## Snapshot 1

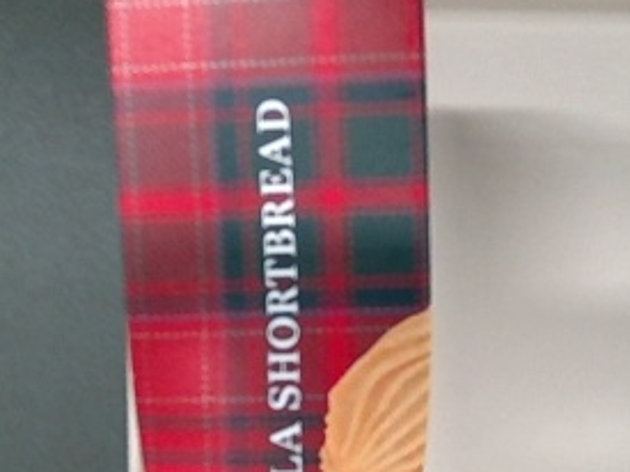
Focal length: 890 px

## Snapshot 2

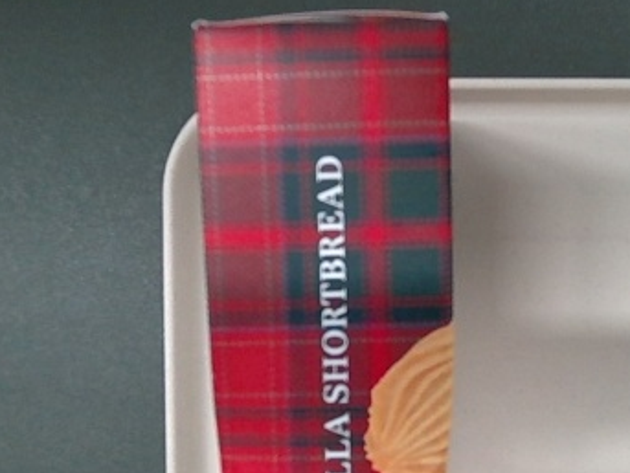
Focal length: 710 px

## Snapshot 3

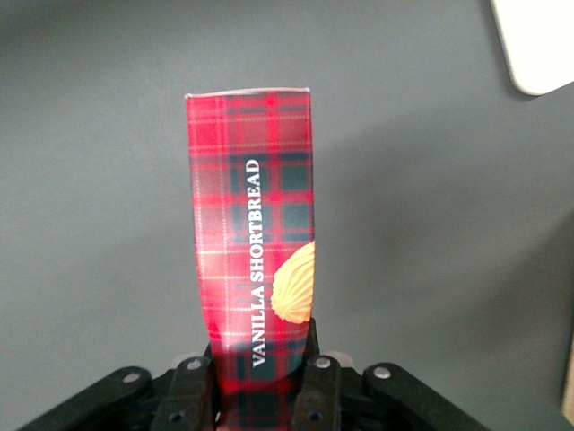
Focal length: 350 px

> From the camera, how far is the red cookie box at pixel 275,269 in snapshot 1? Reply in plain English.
The range from the camera to the red cookie box at pixel 275,269 in snapshot 1 is 0.114m.
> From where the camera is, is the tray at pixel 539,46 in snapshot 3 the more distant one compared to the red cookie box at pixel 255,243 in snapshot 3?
Yep.
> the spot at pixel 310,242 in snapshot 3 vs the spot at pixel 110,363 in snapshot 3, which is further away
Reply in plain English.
Depth comparison of the spot at pixel 310,242 in snapshot 3 and the spot at pixel 110,363 in snapshot 3: the farther is the spot at pixel 110,363 in snapshot 3.
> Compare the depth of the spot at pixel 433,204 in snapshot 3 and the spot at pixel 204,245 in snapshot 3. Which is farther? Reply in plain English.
Seen from the camera, of the spot at pixel 433,204 in snapshot 3 and the spot at pixel 204,245 in snapshot 3 the further one is the spot at pixel 433,204 in snapshot 3.
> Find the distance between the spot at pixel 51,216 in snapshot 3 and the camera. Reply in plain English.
From where the picture was taken, the spot at pixel 51,216 in snapshot 3 is about 0.452m away.
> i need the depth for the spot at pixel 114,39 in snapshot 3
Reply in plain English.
From the lens, the spot at pixel 114,39 in snapshot 3 is about 0.400m away.
